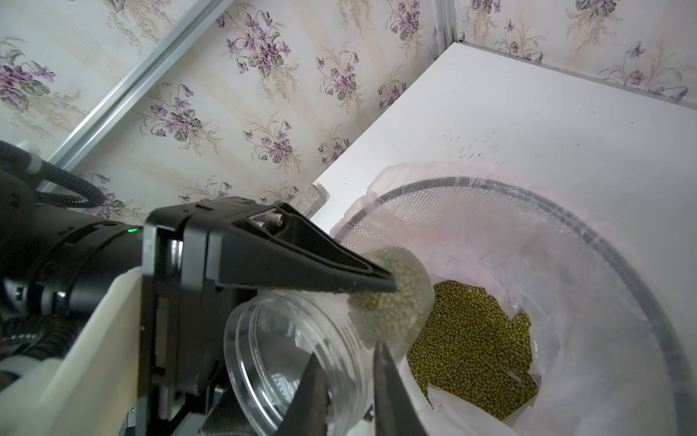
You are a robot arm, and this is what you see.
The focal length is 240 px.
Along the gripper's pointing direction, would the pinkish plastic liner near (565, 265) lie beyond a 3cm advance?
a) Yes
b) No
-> a) Yes
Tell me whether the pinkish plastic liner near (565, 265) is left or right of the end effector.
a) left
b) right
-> b) right
